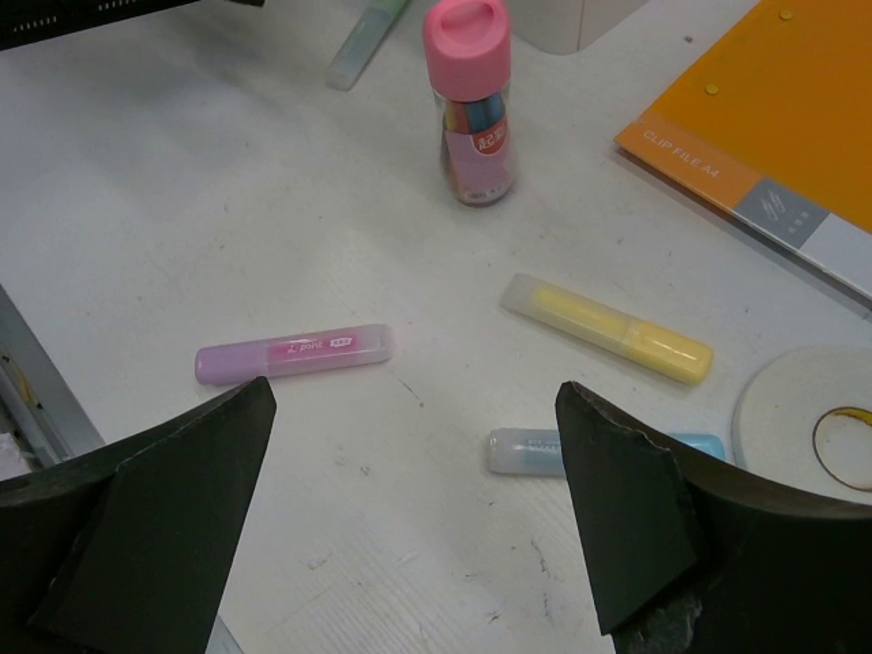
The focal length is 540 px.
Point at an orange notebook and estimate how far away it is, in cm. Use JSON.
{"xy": [777, 109], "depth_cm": 33.8}
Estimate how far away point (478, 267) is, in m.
0.34
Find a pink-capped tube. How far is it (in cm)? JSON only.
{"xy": [470, 102], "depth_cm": 27.3}
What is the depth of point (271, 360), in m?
0.32
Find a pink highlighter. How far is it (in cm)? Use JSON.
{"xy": [292, 356], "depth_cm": 31.5}
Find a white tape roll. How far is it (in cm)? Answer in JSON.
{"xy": [811, 421], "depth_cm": 26.9}
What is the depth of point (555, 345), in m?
0.31
